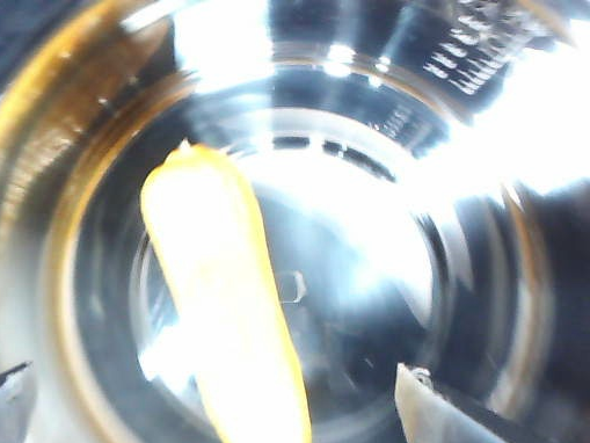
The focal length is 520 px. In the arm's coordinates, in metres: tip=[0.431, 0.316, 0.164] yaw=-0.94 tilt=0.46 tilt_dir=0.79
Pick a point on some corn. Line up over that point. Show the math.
Corn: at (225, 362)
Where the gripper would land: (242, 376)
Gap right in the image ≈ -0.006 m
Gap up in the image ≈ 0.004 m
Image right, in the arm's axes = (cos(yaw), sin(yaw)) = (cos(-0.94), sin(-0.94)) = (0.590, -0.808)
Image up, in the arm's axes = (-sin(yaw), cos(yaw)) = (0.808, 0.590)
Move = gap right · image right + gap up · image up = -0.006 · (0.590, -0.808) + 0.004 · (0.808, 0.590) = (0.000, 0.007) m
New position = tip + move = (0.431, 0.316) + (0.000, 0.007) = (0.431, 0.323) m
Distance to move = √(0.000² + 0.007²) = 0.007 m
Lined up before the move (within 0.02 m)? 0.007 < 0.02, so yes
